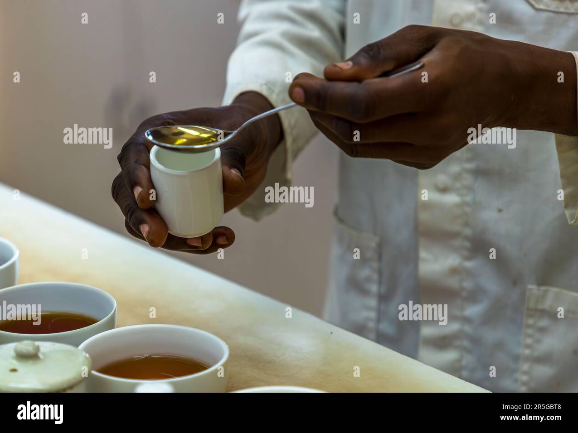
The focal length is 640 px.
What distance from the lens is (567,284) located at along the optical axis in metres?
0.92

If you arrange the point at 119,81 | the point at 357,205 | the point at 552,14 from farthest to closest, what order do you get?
the point at 119,81
the point at 357,205
the point at 552,14

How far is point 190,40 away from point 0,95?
0.72 m

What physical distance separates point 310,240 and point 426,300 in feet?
3.38

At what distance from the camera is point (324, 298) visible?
6.89ft

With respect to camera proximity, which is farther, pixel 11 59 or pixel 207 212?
pixel 11 59

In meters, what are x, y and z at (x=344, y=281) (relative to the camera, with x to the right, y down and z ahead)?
(0.10, 0.11, 1.14)

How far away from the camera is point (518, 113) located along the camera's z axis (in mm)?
687

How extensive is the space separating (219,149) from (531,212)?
483mm

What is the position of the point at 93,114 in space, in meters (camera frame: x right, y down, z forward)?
(-0.66, -0.34, 2.17)

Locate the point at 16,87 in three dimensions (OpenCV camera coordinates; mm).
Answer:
(-927, -440, 2188)

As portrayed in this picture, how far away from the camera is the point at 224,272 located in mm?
2201

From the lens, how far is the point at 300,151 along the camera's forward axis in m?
1.04

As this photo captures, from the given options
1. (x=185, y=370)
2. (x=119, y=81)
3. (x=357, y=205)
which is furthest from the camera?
(x=119, y=81)

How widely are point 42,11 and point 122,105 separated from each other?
0.38 meters

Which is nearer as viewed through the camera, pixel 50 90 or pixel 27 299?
pixel 27 299

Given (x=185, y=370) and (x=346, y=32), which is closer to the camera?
(x=185, y=370)

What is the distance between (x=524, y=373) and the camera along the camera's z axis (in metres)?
0.95

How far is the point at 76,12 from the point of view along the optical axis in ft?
6.79

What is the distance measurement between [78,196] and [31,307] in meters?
1.68

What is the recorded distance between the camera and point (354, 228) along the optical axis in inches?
44.1

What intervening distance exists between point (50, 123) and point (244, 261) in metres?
0.82

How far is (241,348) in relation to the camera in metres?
0.73
